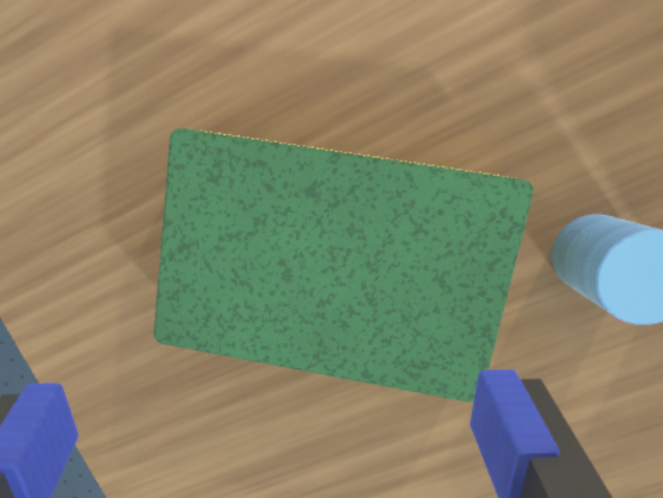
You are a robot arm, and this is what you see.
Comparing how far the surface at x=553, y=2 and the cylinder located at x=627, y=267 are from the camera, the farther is the surface at x=553, y=2.
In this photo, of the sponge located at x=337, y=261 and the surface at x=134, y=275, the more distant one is the surface at x=134, y=275.
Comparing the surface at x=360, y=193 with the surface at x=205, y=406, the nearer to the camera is the surface at x=360, y=193.
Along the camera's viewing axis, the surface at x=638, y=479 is 20.8 cm out.
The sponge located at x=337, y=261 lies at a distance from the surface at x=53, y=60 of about 12.9 cm.
